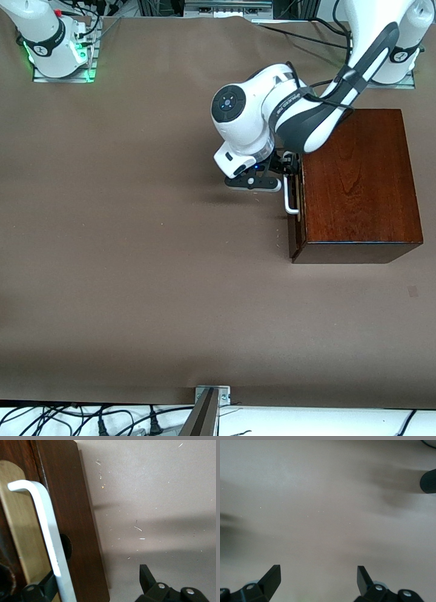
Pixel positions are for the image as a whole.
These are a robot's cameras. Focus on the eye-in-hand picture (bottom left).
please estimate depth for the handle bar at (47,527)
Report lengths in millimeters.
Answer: I'd estimate 115 millimeters.
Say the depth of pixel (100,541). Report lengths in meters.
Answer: Somewhere near 0.277 meters.
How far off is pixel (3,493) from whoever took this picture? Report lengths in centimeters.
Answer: Depth: 11.4 centimeters.
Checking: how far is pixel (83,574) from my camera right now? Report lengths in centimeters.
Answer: It's about 20.7 centimeters away.
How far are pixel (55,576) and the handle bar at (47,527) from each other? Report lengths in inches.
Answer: Around 1.9 inches, point to point.
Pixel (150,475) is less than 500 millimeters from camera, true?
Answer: Yes
